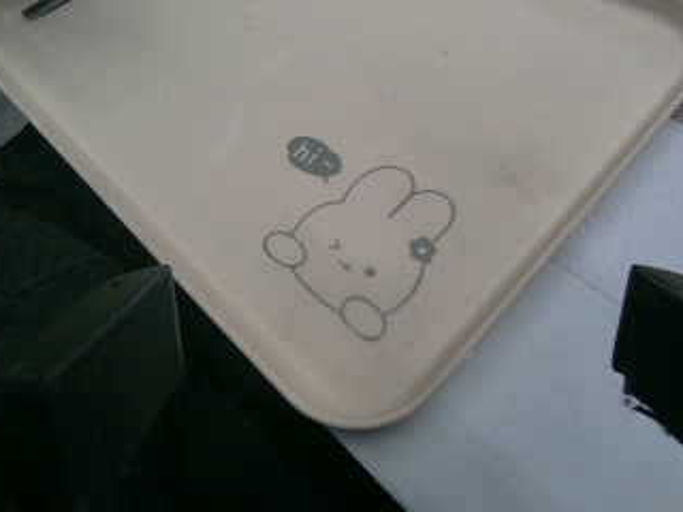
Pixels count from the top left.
1. How far apart are pixel 41,220 and pixel 188,491 in real space, point to point?
16.6 centimeters
2. How far apart are pixel 297,178 and pixel 114,267 in real space, point to point?
10.3 centimeters
3. How far apart are pixel 363,359 and pixel 654,353 in real space, point to point?
10.7 centimeters
